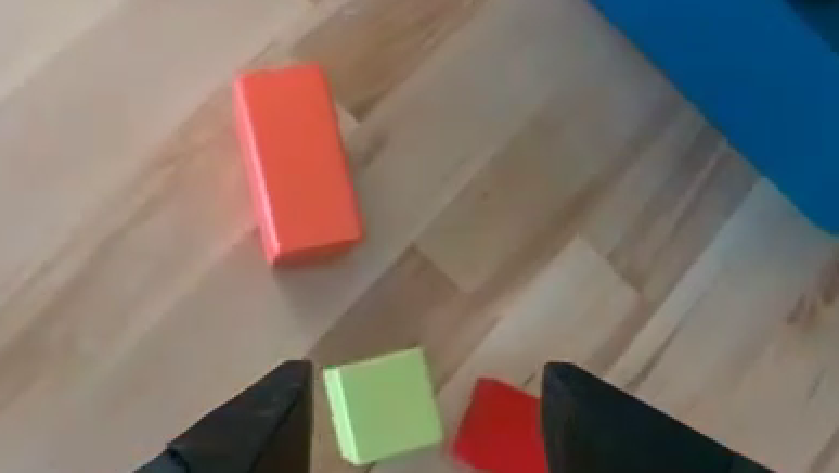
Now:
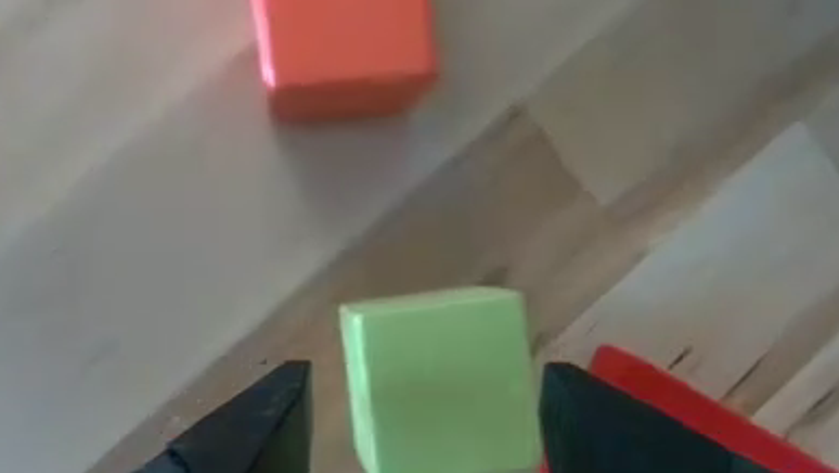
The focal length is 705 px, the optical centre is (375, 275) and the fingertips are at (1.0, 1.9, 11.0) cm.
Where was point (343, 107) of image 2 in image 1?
[313, 257]
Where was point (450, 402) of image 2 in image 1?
[393, 411]
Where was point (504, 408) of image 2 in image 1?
[422, 410]
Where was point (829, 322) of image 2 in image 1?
[615, 349]
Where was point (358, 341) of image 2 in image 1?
[336, 383]
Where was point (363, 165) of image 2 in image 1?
[326, 288]
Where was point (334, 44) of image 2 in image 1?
[306, 223]
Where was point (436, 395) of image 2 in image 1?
[385, 408]
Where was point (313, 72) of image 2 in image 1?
[298, 242]
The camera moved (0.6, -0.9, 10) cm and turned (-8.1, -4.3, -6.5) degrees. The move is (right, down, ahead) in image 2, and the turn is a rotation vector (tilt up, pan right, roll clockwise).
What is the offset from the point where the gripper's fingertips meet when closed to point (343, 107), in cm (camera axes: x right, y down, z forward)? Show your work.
Match in image 1: (313, 257)
Lens distortion: small
Without the rotation = (313, 257) rotated by (8.1, 4.3, 6.5) degrees = (374, 153)
Shift in y = 153 - 107 = 46 px
Pixels from centre = 153 - 275 = -122 px
Depth = (focal length × move down - pixels from centre × move ahead) / shift = (705 × (-0.9) - (-122) × 10) / 46 = (-634.5 - (-1220)) / 46 = 585.5 / 46 = 12.7 cm
Right of the camera = (x - centre x) × depth / focal length = (343 - 375) × 12.7 / 705 = -0.6 cm
Down from the camera = (y - centre y) × depth / focal length = (107 - 275) × 12.7 / 705 = -3.0 cm
Offset = (right, down, depth) - fingertips = (-0.6, -3.0, 12.7) - (1.0, 1.9, 11.0) = (-1.6, -4.9, 1.7) cm
If I closed now, would that point be between the fingertips? no
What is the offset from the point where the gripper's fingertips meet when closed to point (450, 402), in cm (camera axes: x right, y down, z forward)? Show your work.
Match in image 1: (393, 411)
Lens distortion: small
Without the rotation = (393, 411) rotated by (8.1, 4.3, 6.5) degrees = (436, 314)
Shift in y = 314 - 402 = -88 px
Pixels from centre = 314 - 275 = 39 px
Depth = (focal length × move down - pixels from centre × move ahead) / shift = (705 × (-0.9) - 39 × 10) / (-88) = (-634.5 - 390) / (-88) = -1024.5 / (-88) = 11.6 cm
Right of the camera = (x - centre x) × depth / focal length = (450 - 375) × 11.6 / 705 = 1.2 cm
Down from the camera = (y - centre y) × depth / focal length = (402 - 275) × 11.6 / 705 = 2.1 cm
Offset = (right, down, depth) - fingertips = (1.2, 2.1, 11.6) - (1.0, 1.9, 11.0) = (0.2, 0.2, 0.6) cm
If I closed now, would that point be between the fingertips? maybe
